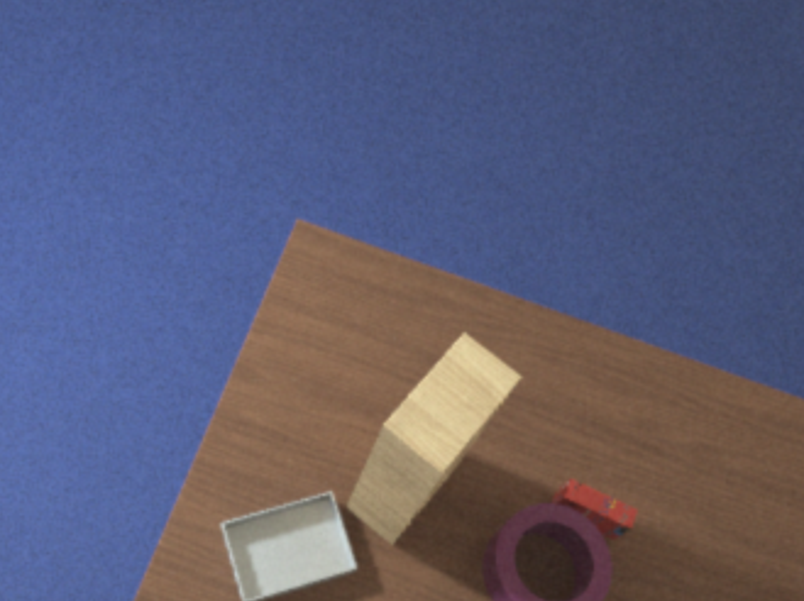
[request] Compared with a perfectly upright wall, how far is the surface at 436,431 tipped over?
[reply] 90 deg
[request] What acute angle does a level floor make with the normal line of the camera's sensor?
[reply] 60 deg
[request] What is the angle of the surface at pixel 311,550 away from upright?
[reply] 90 deg
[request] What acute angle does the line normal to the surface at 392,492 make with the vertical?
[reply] 90 deg
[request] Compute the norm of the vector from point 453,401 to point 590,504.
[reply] 254 mm
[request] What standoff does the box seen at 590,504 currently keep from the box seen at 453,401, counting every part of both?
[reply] 102 mm
